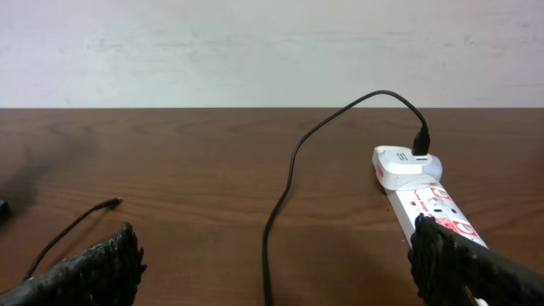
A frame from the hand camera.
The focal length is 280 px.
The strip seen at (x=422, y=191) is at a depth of 32.2cm.
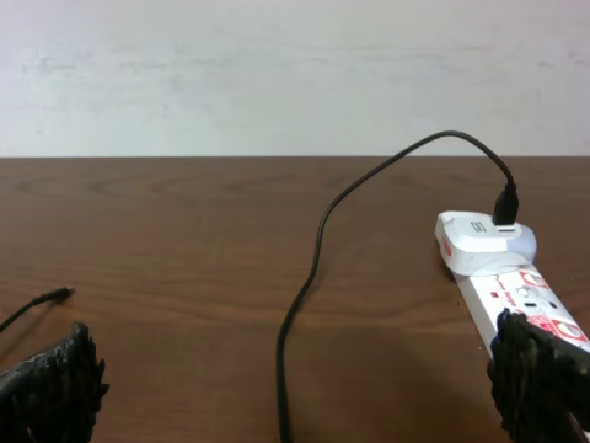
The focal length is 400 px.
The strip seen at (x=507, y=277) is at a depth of 32.6cm.
